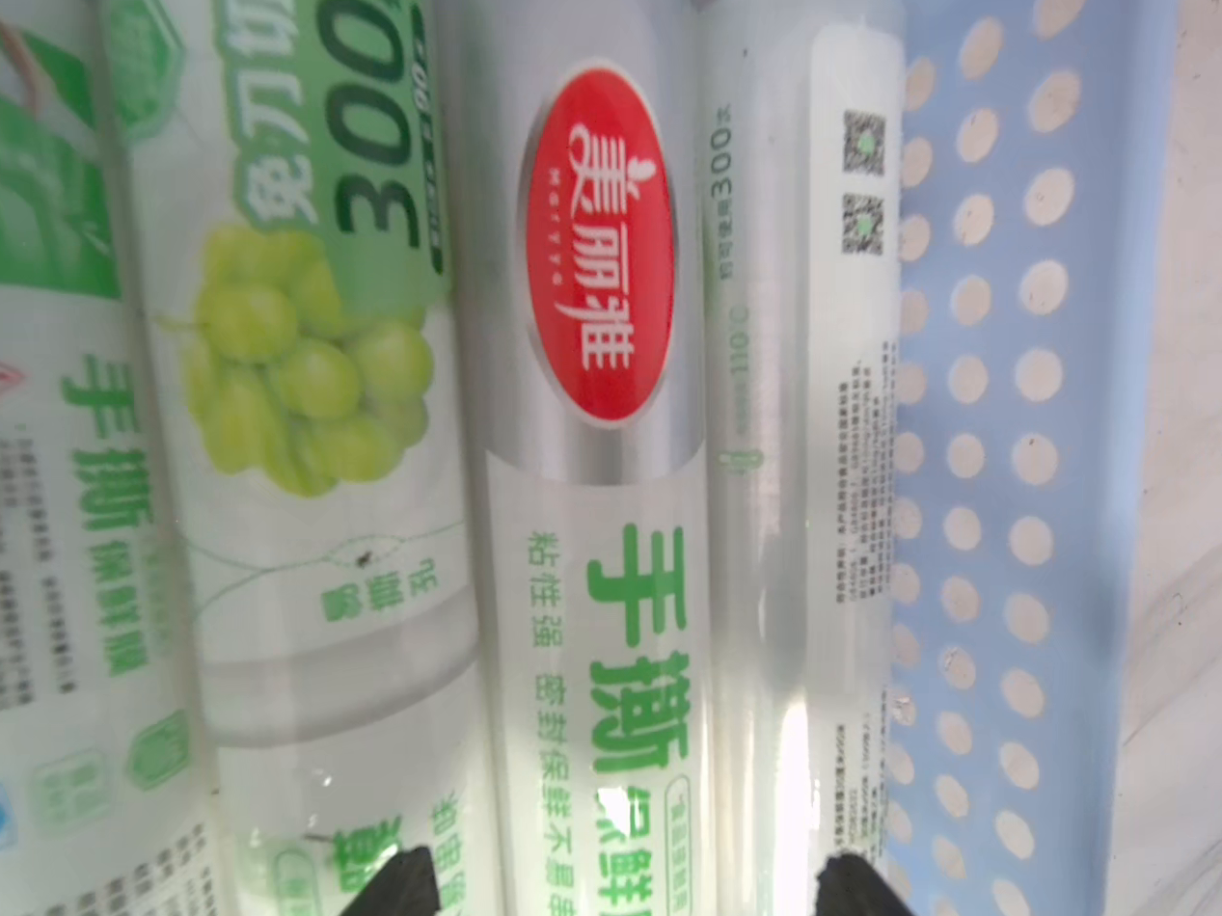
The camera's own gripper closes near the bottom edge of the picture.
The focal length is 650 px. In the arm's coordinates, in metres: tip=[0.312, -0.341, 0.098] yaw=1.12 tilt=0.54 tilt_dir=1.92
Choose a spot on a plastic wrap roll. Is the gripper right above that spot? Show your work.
Plastic wrap roll: pixel (801, 35)
Spot straight below the gripper: (572, 788)
Offset right in the image ≈ 0.044 m
Offset up in the image ≈ 0.135 m
Image right, in the arm's axes = (cos(yaw), sin(yaw)) = (cos(1.12), sin(1.12)) = (0.436, 0.900)
Image up, in the arm's axes = (-sin(yaw), cos(yaw)) = (-0.900, 0.436)
Move = offset right · image right + offset up · image up = 0.044 · (0.436, 0.900) + 0.135 · (-0.900, 0.436) = (-0.102, 0.098) m
New position = tip + move = (0.312, -0.341) + (-0.102, 0.098) = (0.210, -0.243) m
Distance to move = √((-0.102)² + 0.098²) = 0.141 m
Lined up (within 0.02 m)? 0.141 ≥ 0.02, so no
